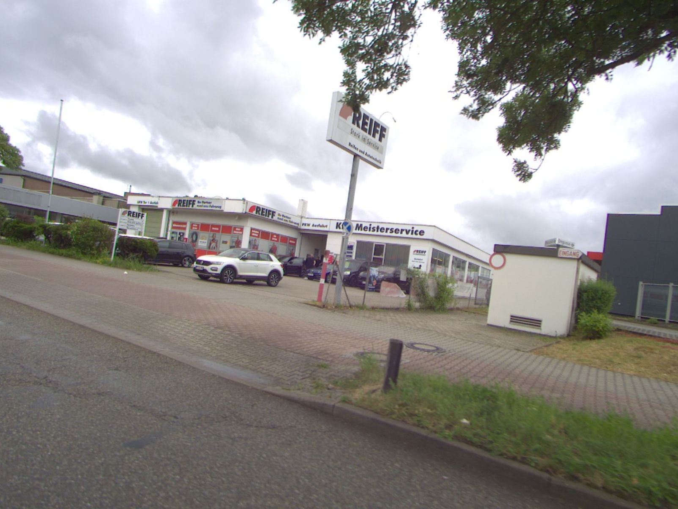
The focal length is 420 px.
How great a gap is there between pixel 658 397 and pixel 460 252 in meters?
28.6

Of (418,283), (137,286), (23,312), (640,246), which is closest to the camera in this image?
(23,312)

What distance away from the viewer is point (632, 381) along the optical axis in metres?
7.68

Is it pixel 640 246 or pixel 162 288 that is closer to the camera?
pixel 162 288

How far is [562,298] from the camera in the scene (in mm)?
13016

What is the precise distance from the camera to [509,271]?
14129 millimetres

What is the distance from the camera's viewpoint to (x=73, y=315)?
7.71m

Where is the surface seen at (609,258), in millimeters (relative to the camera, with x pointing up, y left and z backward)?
(-203, -14313, -21890)

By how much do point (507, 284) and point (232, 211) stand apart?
20969mm

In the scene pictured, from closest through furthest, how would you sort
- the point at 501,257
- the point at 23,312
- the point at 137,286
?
the point at 23,312 → the point at 137,286 → the point at 501,257

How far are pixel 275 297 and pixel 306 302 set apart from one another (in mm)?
1208

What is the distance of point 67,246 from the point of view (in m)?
22.8

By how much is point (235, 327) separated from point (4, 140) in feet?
60.5

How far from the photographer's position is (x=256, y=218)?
30.8 meters

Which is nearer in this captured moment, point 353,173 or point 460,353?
point 460,353

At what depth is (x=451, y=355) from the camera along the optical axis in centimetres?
795

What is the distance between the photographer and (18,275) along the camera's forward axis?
11.9m

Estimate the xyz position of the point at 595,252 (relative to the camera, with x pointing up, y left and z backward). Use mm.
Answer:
(99, -15049, -24262)

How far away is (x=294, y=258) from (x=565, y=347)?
21.9m

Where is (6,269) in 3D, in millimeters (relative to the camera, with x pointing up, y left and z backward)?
(-446, 10204, -13058)

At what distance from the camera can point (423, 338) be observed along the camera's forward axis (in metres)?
9.69

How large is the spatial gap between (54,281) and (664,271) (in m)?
25.5

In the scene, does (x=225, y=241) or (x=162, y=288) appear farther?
(x=225, y=241)
